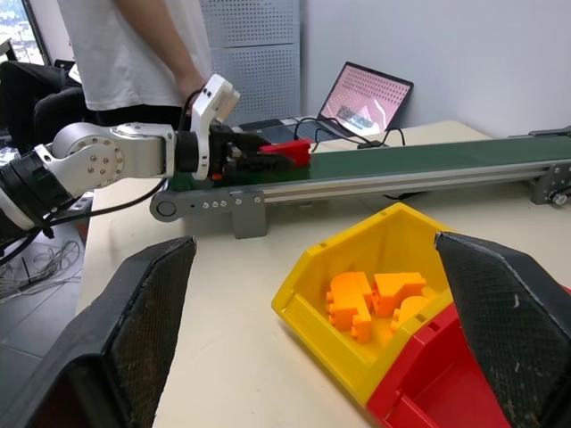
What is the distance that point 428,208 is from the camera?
1.717 feet

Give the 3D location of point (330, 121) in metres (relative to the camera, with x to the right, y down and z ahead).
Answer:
(0.173, -0.320, 1.219)

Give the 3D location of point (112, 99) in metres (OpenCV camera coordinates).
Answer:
(-0.395, -0.270, 0.821)

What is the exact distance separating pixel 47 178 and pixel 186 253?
1.026 feet

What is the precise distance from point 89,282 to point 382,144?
52.1 centimetres

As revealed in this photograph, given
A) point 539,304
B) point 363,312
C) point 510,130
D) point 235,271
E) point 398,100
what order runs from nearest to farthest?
point 539,304 < point 363,312 < point 235,271 < point 510,130 < point 398,100

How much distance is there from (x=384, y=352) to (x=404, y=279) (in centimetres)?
11.0

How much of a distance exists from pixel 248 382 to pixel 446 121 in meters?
0.79

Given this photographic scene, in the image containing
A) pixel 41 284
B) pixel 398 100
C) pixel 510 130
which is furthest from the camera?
pixel 41 284

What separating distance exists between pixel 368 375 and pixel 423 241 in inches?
6.34

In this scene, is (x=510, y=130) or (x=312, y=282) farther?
(x=510, y=130)

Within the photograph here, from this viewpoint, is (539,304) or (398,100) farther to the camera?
(398,100)

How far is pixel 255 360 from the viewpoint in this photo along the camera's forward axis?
31.5 centimetres

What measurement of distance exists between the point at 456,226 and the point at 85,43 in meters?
0.83

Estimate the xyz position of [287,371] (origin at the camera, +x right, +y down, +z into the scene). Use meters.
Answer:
(0.006, 0.138, 0.305)

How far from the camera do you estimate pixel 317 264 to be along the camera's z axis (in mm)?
325

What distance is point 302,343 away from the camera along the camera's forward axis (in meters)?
0.33

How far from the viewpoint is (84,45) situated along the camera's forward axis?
76.9 cm

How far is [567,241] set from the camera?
456 mm

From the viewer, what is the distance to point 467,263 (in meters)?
0.09

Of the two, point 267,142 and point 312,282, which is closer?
point 312,282

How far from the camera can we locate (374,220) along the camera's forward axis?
1.189 feet

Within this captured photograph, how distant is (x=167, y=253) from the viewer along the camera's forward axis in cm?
8.2
